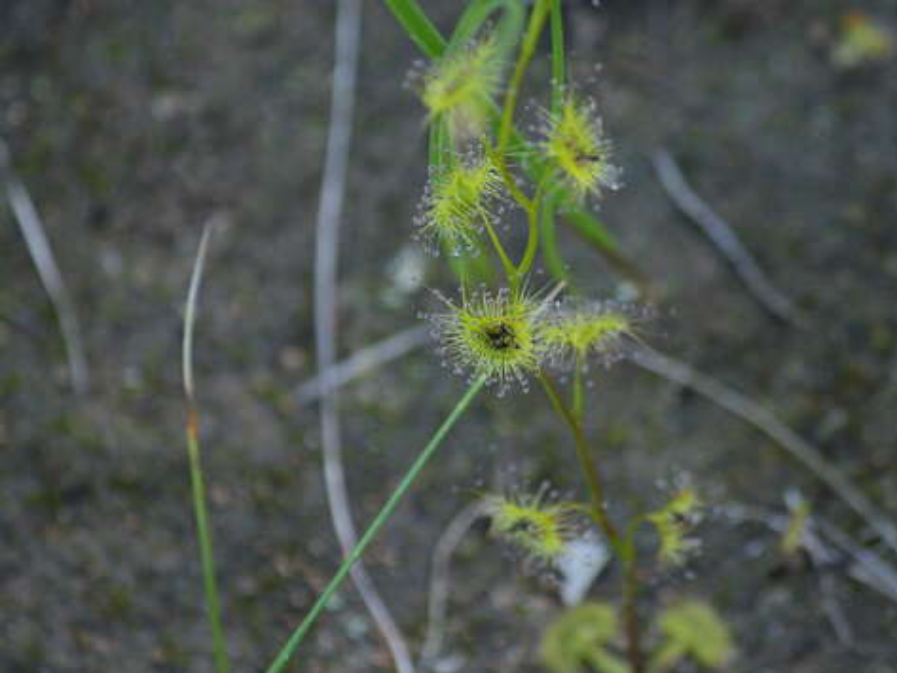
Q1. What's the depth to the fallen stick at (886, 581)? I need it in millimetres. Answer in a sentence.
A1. By my estimate, the fallen stick at (886, 581) is 146 mm from the camera.

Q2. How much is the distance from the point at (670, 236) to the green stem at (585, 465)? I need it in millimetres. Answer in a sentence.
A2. Going straight from the point at (670, 236) to the green stem at (585, 465) covers 51 mm.

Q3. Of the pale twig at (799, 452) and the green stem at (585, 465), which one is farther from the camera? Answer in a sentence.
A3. Measured from the camera, the farther of the green stem at (585, 465) and the pale twig at (799, 452) is the pale twig.

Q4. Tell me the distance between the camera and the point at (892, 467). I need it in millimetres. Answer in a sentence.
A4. The point at (892, 467) appears at a camera distance of 151 mm.

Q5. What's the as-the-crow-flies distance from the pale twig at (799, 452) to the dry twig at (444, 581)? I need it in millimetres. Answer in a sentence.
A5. Going straight from the pale twig at (799, 452) to the dry twig at (444, 581) covers 38 mm.

